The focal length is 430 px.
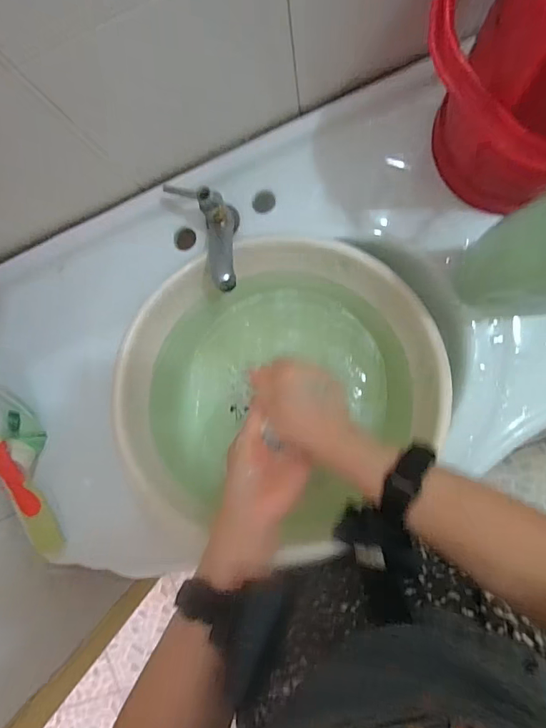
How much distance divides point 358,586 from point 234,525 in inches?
6.08

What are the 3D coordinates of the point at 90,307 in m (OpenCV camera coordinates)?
(-0.228, -0.070, 0.534)

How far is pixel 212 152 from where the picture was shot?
1.576 feet

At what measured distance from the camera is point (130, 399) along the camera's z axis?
0.44m

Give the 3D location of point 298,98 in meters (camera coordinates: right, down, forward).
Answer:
(0.028, -0.293, 0.471)

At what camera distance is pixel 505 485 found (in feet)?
4.06

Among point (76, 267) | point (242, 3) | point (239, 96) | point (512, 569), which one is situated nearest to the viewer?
point (512, 569)

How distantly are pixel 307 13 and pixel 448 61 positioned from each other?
216 millimetres

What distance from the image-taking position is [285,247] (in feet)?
1.66

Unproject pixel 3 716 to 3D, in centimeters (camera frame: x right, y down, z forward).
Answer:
(-28.8, 37.7, 45.8)

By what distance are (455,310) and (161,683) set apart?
436 mm

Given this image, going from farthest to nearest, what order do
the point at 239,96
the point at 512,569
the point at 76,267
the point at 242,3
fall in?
the point at 76,267 > the point at 239,96 > the point at 242,3 > the point at 512,569

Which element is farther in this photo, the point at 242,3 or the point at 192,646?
the point at 242,3

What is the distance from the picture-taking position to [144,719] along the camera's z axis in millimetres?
283

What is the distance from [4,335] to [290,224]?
37.9 cm

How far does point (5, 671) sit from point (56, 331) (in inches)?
15.22

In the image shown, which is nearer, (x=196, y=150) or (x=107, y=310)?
(x=196, y=150)

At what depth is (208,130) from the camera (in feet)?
1.51

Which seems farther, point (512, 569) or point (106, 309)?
point (106, 309)

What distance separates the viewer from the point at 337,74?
46.5 centimetres

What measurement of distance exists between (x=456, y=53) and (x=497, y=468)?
119.1 centimetres

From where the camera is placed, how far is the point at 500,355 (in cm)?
47.2

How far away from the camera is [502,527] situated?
28.8cm
